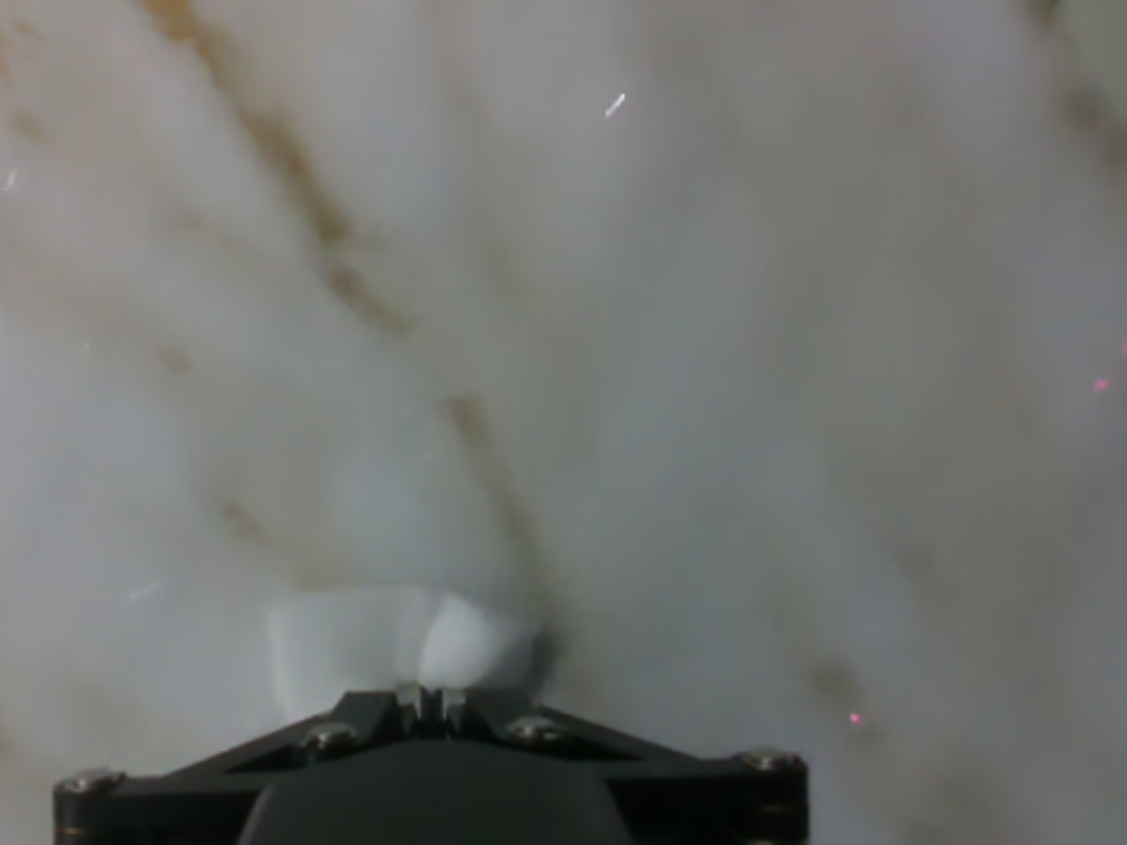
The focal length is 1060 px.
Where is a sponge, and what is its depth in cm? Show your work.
Location: (397, 644)
Opposite edges: (267, 659), (535, 628)
Span in the image = sqrt((535 - 267)^2 + (659 - 628)^2) = 270 px
Actual span ≈ 6.9 cm
Depth = focal length * actual span / span in the image = 1060 * 6.9 / 270 = 27.1 cm
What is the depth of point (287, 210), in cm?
27.3
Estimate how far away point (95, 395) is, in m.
0.275
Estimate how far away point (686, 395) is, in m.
0.266
